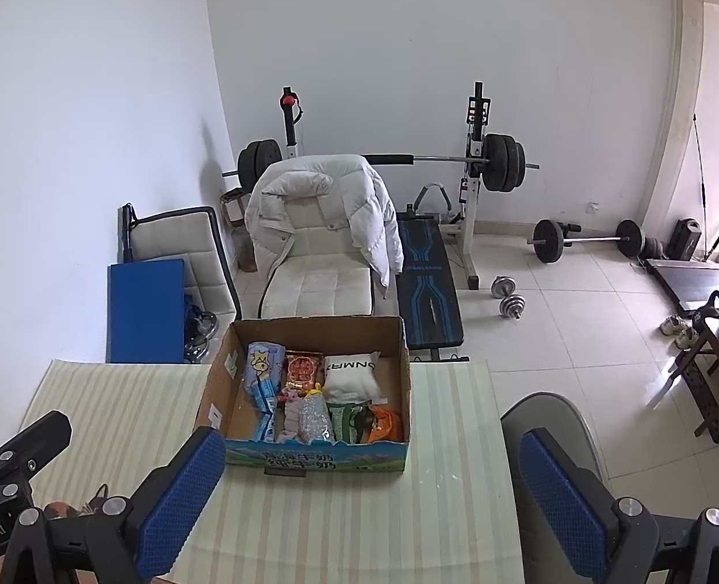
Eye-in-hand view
Prompt: Estimate the extra distance from the camera to the spot at column 662, row 262 compared with the spot at column 208, row 254. [centimetres] Reply in plain English.
Response: By about 79.6 cm.

Prompt: Are the camera and the spot at column 661, row 366 separated by more than 60 cm?
Response: yes

Prompt: Depth estimate for the spot at column 144, row 422, please. [centimetres] Reply in plain English.
Response: About 60.8 cm from the camera.

Prompt: What is the distance between the camera and the spot at column 141, row 142? [centimetres] Reply in plain English.
Response: It's roughly 116.6 cm from the lens.

Prompt: What distance is the spot at column 408, row 535 from the camera at? [centimetres] Reply in plain English.
Response: Close to 43.6 cm.

Prompt: Please tell me the depth of the spot at column 242, row 172 as seen from the camera. [centimetres] Reply in plain English.
Response: Roughly 168.7 cm.

